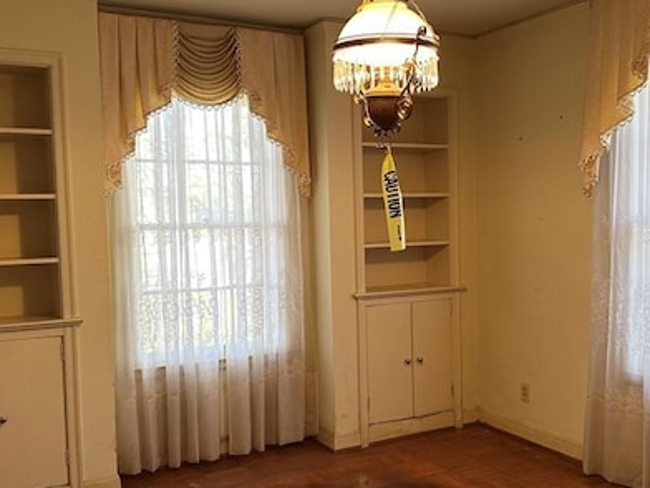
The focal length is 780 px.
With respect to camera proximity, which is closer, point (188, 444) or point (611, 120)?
point (611, 120)

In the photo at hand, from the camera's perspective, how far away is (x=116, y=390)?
4.31 meters

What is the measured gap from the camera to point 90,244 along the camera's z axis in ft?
13.1

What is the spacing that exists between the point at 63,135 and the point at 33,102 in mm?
380

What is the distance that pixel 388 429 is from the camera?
4830 millimetres

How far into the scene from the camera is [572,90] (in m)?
4.26

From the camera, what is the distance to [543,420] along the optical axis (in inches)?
181

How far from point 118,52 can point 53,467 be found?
2.14 m

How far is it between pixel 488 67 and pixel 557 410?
219cm

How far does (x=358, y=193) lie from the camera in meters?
4.70

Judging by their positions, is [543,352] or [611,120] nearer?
[611,120]

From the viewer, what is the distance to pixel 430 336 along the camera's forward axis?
195 inches

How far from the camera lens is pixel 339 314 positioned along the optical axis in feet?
15.3

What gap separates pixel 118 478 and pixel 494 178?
2.84 metres

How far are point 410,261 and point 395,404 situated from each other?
3.21 feet

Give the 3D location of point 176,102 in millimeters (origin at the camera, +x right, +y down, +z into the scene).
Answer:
(-820, -786, 4408)

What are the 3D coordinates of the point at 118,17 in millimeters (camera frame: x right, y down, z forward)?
(-1079, -1187, 4202)

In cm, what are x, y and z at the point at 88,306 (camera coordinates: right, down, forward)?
(-118, 31, 398)

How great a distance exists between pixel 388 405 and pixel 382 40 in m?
2.97

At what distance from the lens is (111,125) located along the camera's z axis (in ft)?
13.6

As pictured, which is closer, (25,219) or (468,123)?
(25,219)
